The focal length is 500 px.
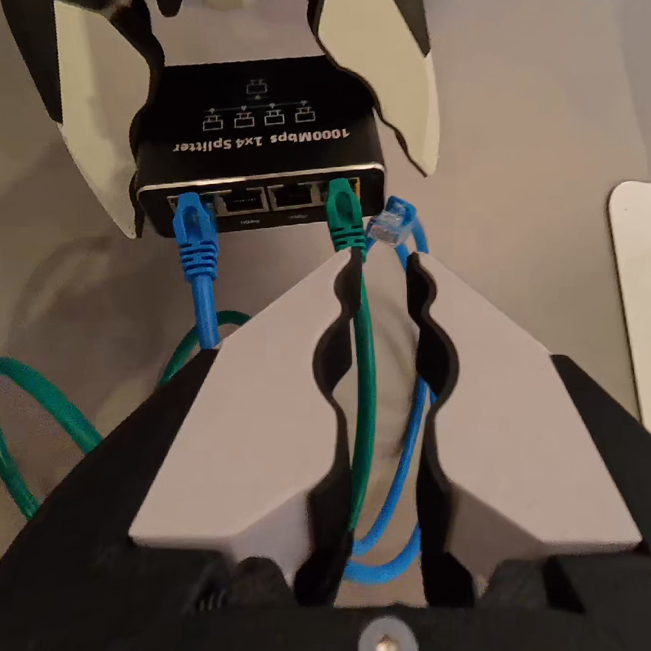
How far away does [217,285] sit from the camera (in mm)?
281

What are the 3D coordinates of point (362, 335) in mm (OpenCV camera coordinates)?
(15, 3, 178)

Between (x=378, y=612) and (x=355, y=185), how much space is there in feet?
0.475

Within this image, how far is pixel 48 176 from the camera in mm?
267

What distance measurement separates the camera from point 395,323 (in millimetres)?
305

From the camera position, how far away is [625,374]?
1.142 ft

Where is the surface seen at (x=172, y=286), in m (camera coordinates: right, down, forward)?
(-0.077, -0.022, 0.274)

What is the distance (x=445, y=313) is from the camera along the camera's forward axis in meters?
0.103

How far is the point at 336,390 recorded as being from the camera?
290mm

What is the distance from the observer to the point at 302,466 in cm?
7.4

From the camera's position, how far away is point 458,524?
70 millimetres

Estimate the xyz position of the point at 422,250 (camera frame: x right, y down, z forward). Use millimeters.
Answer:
(63, -48, 307)

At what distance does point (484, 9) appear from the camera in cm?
36.6
